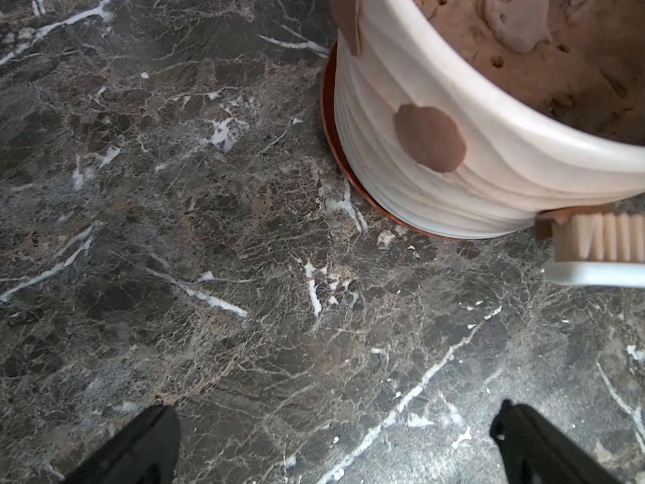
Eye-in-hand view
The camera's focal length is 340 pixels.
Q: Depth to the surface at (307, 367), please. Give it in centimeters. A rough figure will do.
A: 26 centimeters
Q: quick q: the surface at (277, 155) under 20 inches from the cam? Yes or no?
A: yes
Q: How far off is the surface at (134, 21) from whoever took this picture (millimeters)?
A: 303 millimeters
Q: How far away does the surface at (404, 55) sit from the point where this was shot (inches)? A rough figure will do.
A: 5 inches
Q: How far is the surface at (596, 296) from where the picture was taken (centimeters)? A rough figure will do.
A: 27 centimeters
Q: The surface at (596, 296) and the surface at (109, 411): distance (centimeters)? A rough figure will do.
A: 39 centimeters
